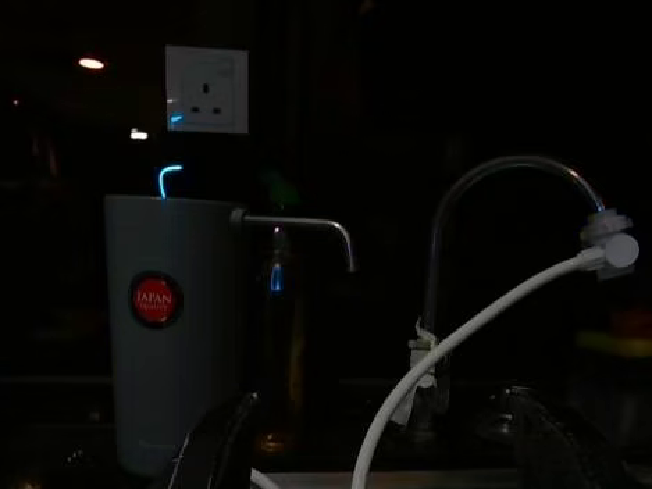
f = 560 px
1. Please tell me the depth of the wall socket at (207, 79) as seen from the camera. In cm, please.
56.5 centimeters
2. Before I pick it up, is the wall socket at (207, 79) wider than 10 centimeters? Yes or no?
no
